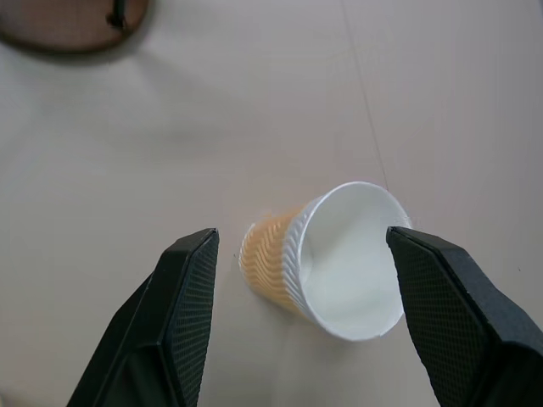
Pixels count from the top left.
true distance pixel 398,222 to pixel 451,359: 11 centimeters
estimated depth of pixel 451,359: 7 centimeters
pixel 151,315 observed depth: 6 centimeters
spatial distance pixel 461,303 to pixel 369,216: 12 centimeters
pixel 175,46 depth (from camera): 22 centimeters
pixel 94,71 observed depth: 19 centimeters
